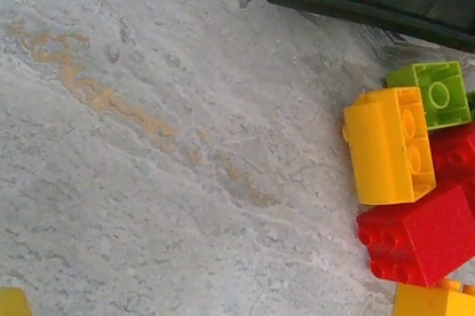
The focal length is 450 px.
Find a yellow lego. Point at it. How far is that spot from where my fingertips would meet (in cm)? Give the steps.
Where the fingertips would meet: at (253, 313), depth ≈ 9.3 cm
Yellow lego: at (385, 126), depth ≈ 18.5 cm
Forward = object depth - fingertip depth = 18.5 - 9.3 = 9.2 cm
Right of the fingertips ≈ 5.5 cm
Down from the fingertips ≈ -4.3 cm
Straight-line distance = √(forward² + right² + down²) = √(9.2² + 5.5² + (-4.3)²) = 11.5 cm
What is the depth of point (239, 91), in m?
0.20
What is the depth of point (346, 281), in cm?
20.6
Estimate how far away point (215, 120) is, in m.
0.19
